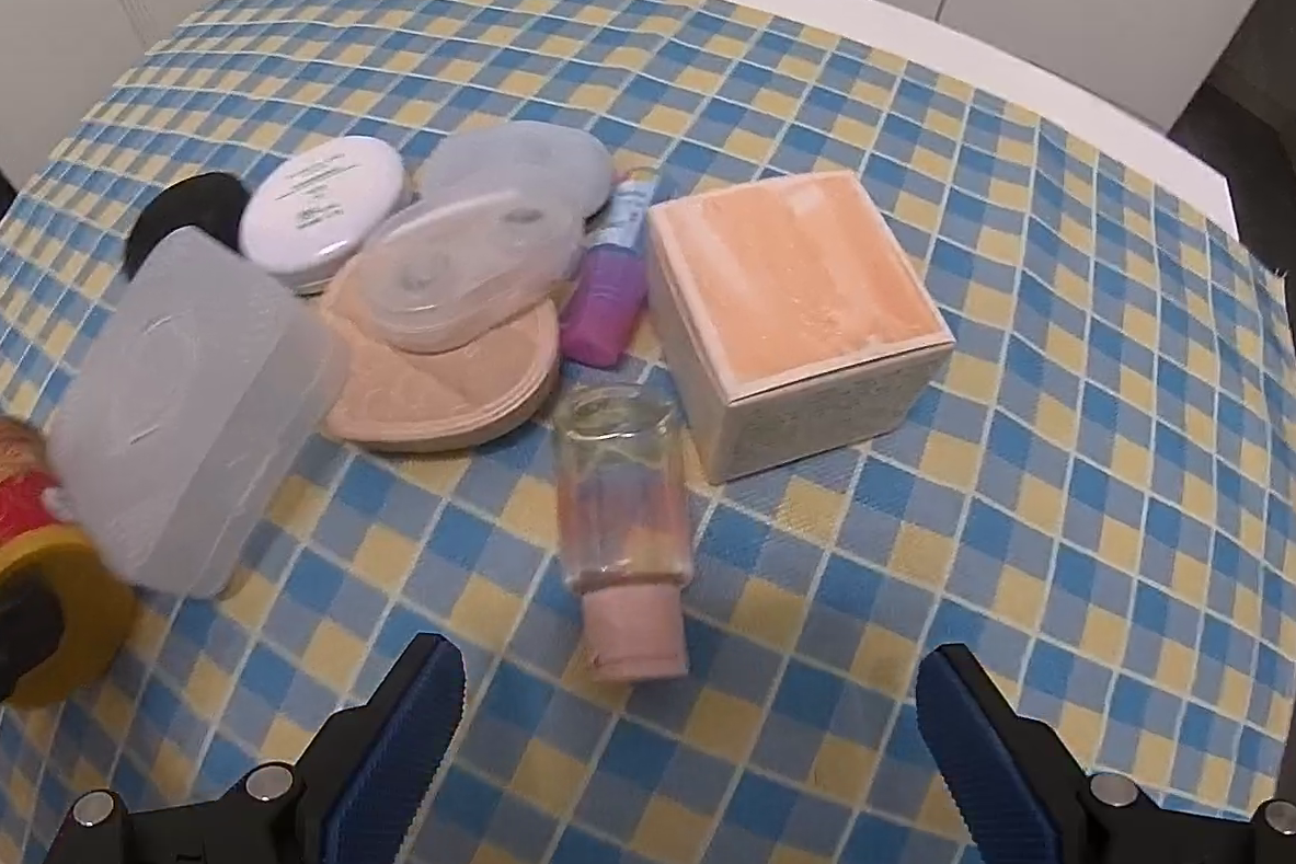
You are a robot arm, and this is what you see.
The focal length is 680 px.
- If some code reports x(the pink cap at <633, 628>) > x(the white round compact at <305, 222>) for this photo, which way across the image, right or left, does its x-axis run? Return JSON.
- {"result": "right"}
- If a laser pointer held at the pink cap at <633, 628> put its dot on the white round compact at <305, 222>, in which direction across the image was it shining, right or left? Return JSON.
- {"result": "left"}
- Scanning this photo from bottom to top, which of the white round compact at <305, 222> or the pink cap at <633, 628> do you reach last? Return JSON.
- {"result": "the white round compact"}
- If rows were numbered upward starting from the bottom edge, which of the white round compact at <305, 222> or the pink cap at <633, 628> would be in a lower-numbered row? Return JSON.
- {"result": "the pink cap"}
